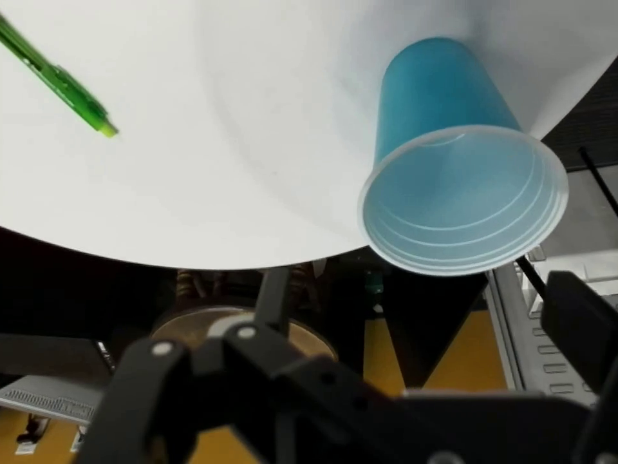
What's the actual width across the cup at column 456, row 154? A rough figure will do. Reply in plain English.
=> Something like 81 millimetres.
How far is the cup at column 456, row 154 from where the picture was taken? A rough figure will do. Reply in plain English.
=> About 278 millimetres.
